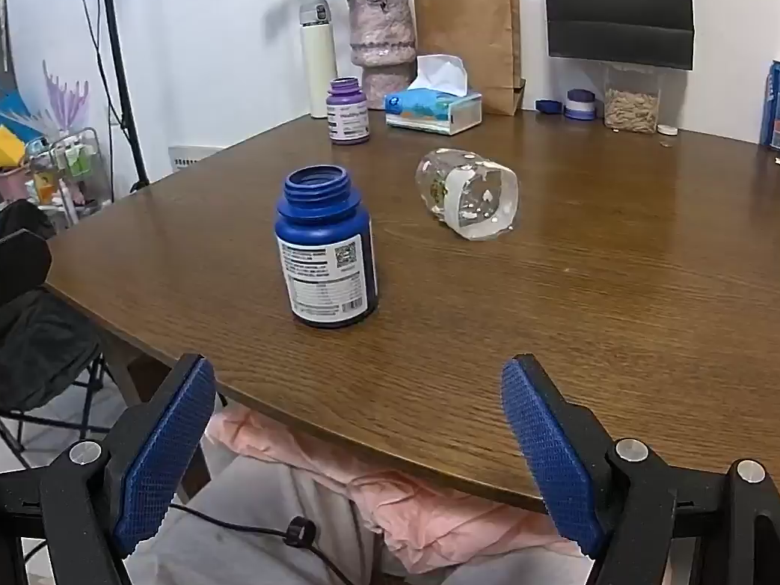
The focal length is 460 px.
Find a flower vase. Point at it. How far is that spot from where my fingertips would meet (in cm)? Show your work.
Where the fingertips would meet: at (363, 361), depth ≈ 12.9 cm
Flower vase: at (380, 18), depth ≈ 81.8 cm
Forward = object depth - fingertip depth = 81.8 - 12.9 = 68.9 cm
Right of the fingertips ≈ 3.9 cm
Down from the fingertips ≈ -45.3 cm
Distance = √(forward² + right² + down²) = √(68.9² + 3.9² + (-45.3)²) = 82.6 cm
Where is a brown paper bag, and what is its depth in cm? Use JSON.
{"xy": [467, 18], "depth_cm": 78.5}
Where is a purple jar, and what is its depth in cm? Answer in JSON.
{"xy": [347, 102], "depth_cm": 67.5}
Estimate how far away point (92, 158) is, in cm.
175.6
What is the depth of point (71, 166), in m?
1.62
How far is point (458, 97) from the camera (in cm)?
70.5
